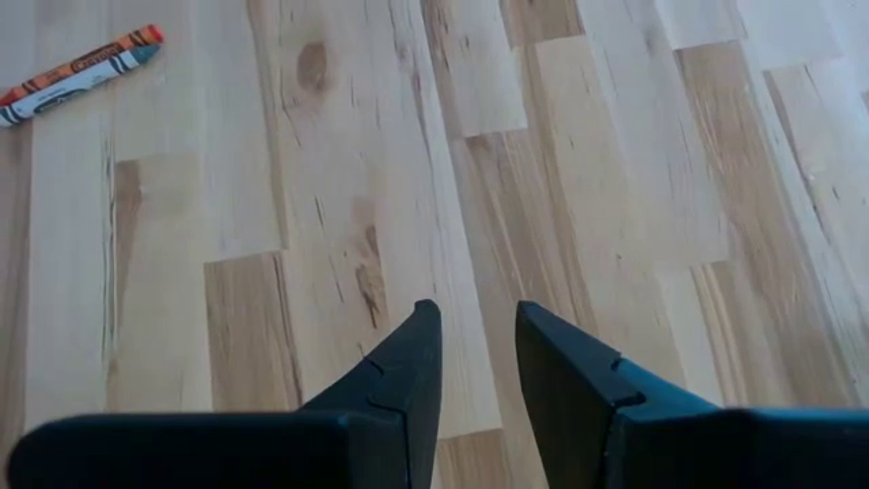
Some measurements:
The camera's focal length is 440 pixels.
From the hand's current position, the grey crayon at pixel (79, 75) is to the left.
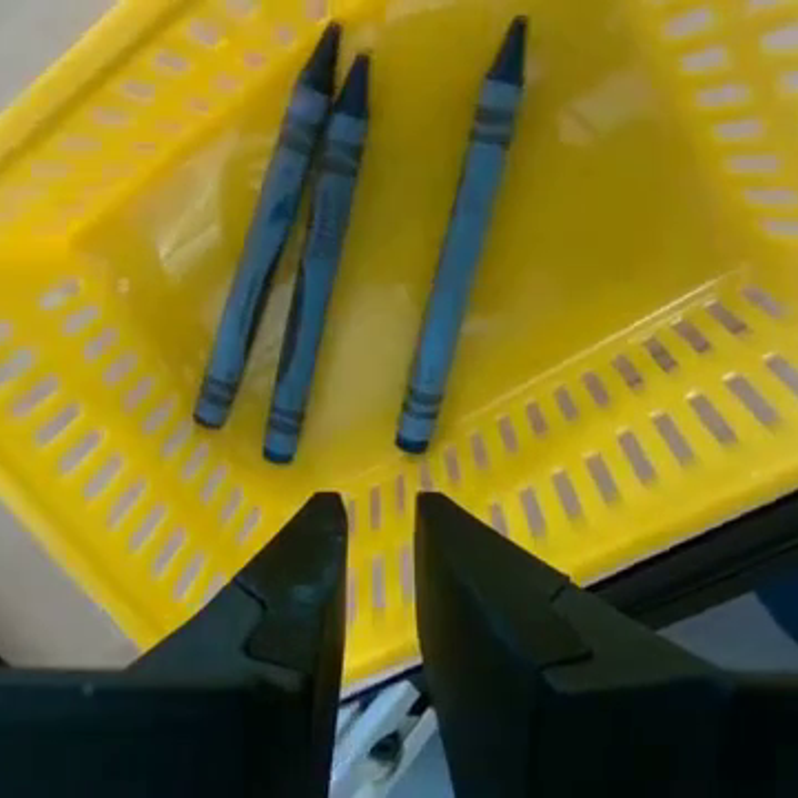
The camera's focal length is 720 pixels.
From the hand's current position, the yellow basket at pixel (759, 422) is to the right.
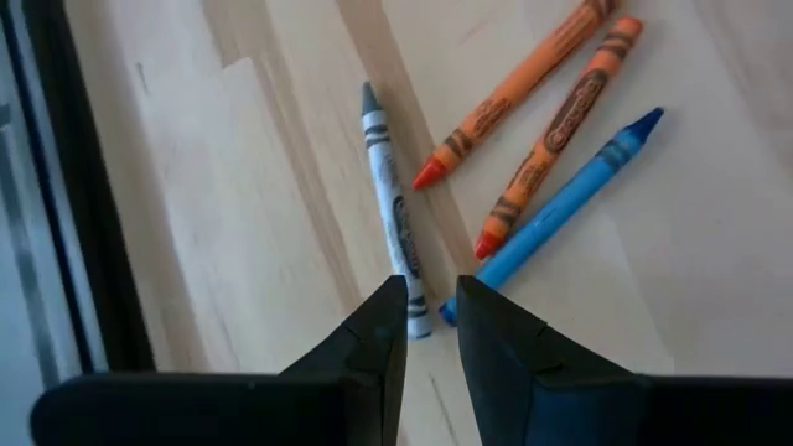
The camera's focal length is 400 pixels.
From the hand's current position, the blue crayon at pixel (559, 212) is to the right.
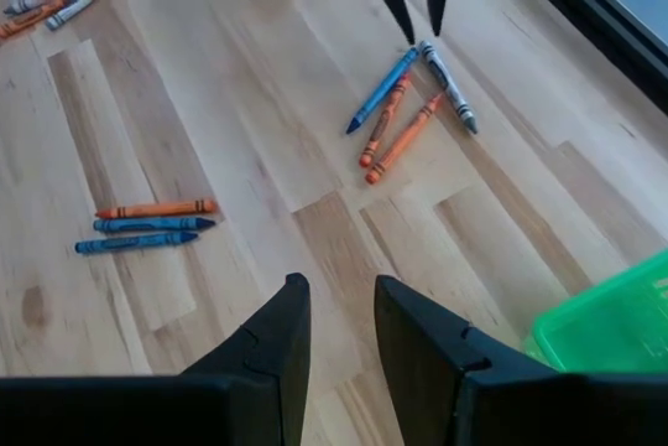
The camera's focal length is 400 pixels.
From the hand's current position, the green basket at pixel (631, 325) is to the right.
